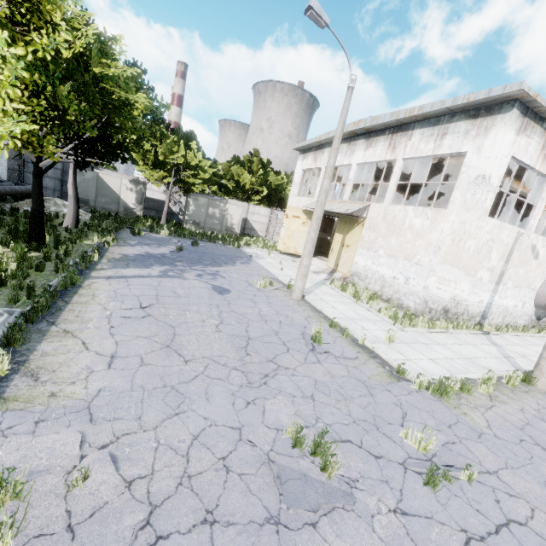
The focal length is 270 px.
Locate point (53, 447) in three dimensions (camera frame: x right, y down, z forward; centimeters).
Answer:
(-273, 216, 339)

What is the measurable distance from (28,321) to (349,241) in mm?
17034

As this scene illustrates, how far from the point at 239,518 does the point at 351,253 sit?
667 inches

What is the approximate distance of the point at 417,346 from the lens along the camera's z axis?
32.1ft

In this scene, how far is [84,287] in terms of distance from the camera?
8.18 meters

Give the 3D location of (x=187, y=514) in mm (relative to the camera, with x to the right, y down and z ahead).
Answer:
(-960, 2698, 3057)

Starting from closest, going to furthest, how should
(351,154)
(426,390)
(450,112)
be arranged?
(426,390) → (450,112) → (351,154)

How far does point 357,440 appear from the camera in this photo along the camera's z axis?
15.5 feet

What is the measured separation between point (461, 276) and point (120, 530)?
1451 cm

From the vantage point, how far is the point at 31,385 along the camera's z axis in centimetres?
428

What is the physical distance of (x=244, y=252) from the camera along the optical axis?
21.1 m

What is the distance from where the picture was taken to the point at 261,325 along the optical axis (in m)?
8.48

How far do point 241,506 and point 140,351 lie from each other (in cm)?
365

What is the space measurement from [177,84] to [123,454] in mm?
98063

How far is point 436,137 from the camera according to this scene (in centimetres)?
1383

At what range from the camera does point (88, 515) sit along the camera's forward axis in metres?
2.84

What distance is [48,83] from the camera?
6961mm

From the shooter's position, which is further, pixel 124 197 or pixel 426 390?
pixel 124 197

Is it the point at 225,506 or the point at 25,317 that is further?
the point at 25,317

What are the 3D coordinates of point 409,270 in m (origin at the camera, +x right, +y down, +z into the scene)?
(7.15, -0.11, 14.34)

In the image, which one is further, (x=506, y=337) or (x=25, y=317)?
(x=506, y=337)

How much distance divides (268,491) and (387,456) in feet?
7.18

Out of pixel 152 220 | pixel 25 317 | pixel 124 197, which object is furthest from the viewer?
pixel 152 220
